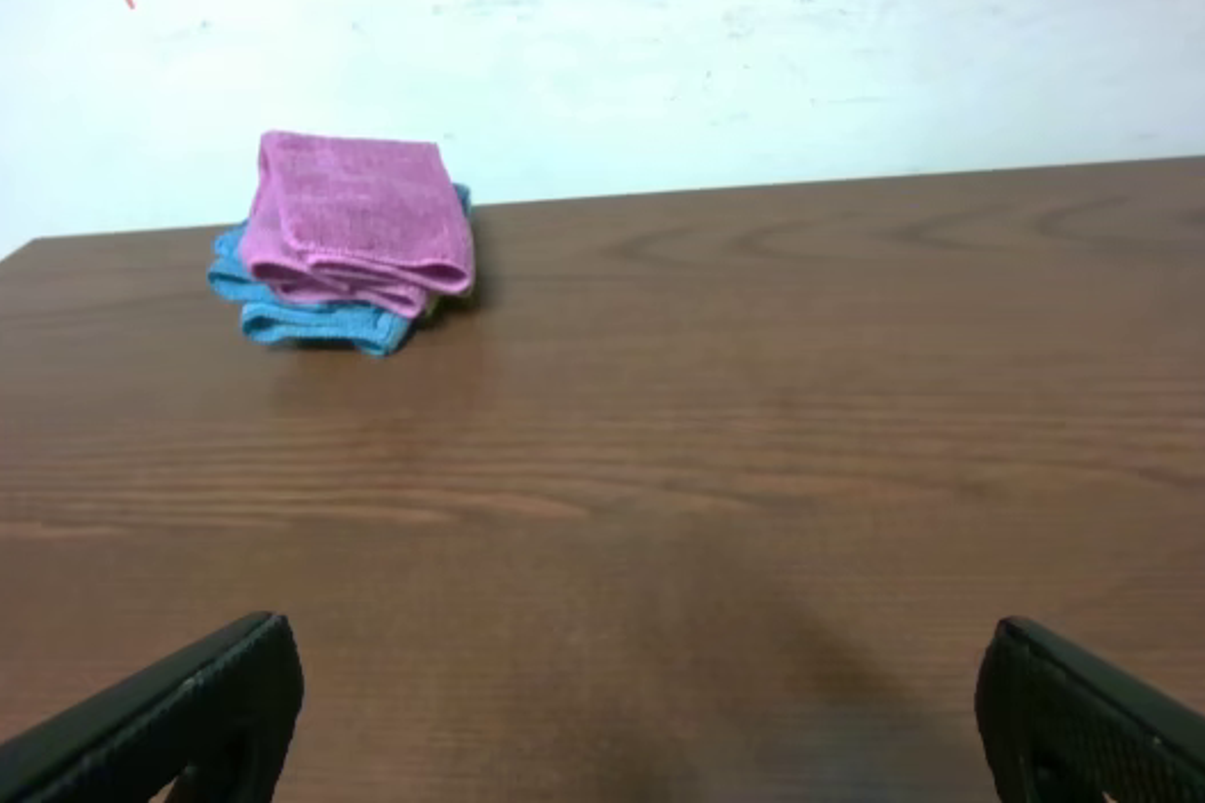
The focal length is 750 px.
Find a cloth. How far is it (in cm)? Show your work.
Position in the image: (360, 223)
Edge pixels: (252, 217), (469, 233)
Size in pixels = sqrt((469 - 252)^2 + (233 - 217)^2) = 218 px
True size: about 12.0 cm
Depth = focal length * true size / size in pixels = 750 * 12.0 / 218 = 41.3 cm
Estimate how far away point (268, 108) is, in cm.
61.0
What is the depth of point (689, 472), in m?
0.348
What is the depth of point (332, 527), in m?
0.339
